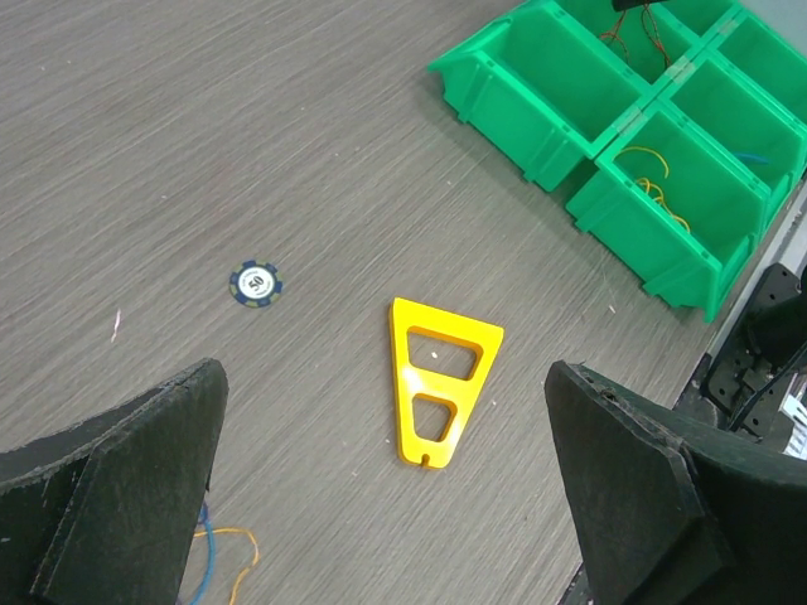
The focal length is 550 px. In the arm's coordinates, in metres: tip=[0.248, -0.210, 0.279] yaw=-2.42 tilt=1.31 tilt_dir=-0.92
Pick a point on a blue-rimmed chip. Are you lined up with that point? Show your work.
Blue-rimmed chip: at (254, 277)
Going straight down, the gripper lands at: (306, 484)
Gap right in the picture: about -0.053 m
Gap up in the picture: about 0.155 m
Picture right, in the arm's axes = (cos(yaw), sin(yaw)) = (cos(-2.42), sin(-2.42)) = (-0.751, -0.661)
Picture up, in the arm's axes = (-sin(yaw), cos(yaw)) = (0.661, -0.751)
Move = gap right * picture right + gap up * picture up = -0.053 * (-0.751, -0.661) + 0.155 * (0.661, -0.751) = (0.142, -0.081) m
Target = tip + move = (0.248, -0.210) + (0.142, -0.081) = (0.390, -0.291) m
Length of the move = sqrt(0.142^2 + (-0.081)^2) = 0.163 m
Lined up (within 0.02 m)? 0.163 >= 0.02, so no
